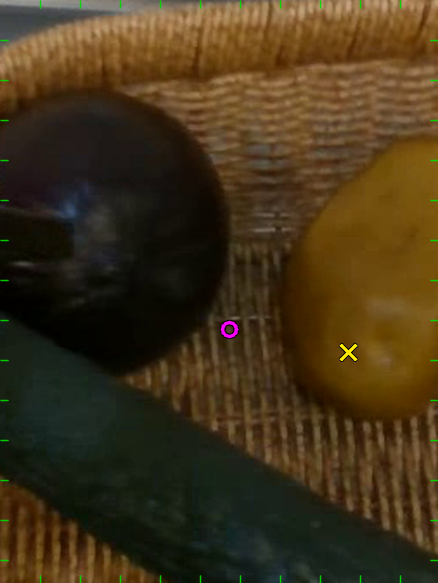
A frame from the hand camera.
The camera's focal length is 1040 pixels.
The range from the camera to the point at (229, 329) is 33.7 cm.
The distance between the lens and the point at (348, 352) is 29.2 cm.
